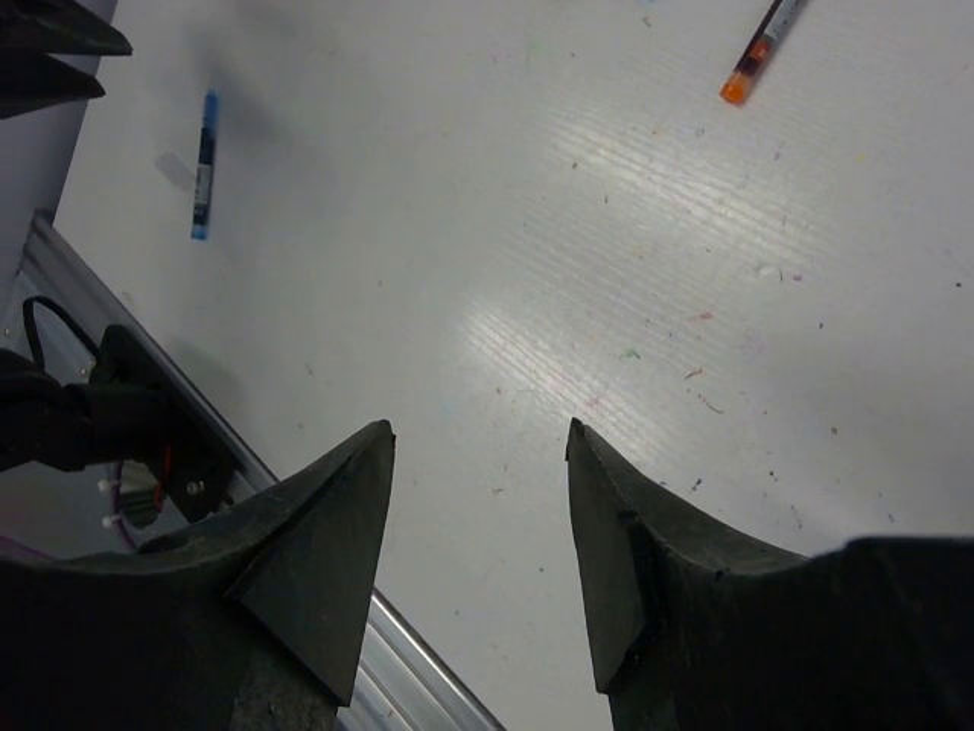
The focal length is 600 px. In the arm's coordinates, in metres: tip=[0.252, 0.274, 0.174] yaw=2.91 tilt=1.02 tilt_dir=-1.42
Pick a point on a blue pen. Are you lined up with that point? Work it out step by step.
Blue pen: pixel (210, 107)
Where the gripper would land if lowered vertically: (667, 410)
Offset right in the picture: about -0.349 m
Offset up in the picture: about 0.229 m
Picture right, in the arm's axes = (cos(yaw), sin(yaw)) = (cos(2.91), sin(2.91)) = (-0.973, 0.230)
Picture up, in the arm's axes = (-sin(yaw), cos(yaw)) = (-0.230, -0.973)
Move = offset right * picture right + offset up * picture up = -0.349 * (-0.973, 0.230) + 0.229 * (-0.230, -0.973) = (0.287, -0.303) m
Goal = tip + move = (0.252, 0.274) + (0.287, -0.303) = (0.539, -0.029) m
Distance to move = sqrt(0.287^2 + (-0.303)^2) = 0.417 m
Lined up (within 0.02 m)? 0.417 >= 0.02, so no
